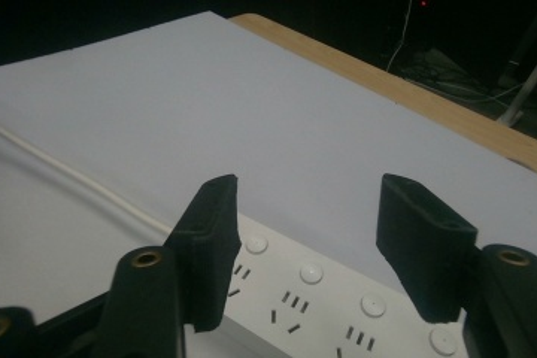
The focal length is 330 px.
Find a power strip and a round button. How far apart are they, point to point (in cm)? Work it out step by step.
Power strip: at (308, 309), depth: about 19.2 cm
Round button: at (442, 339), depth: about 18.2 cm
Offset in the image plane: about 7.6 cm
Depth offset = 19.2 - 18.2 = 1.0 cm
Distance = sqrt(offset in the image plane^2 + depth offset^2) = sqrt(7.6^2 + 1.0^2) = 7.7 cm
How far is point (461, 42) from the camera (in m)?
1.489
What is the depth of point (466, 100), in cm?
157.3
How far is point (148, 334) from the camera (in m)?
0.049
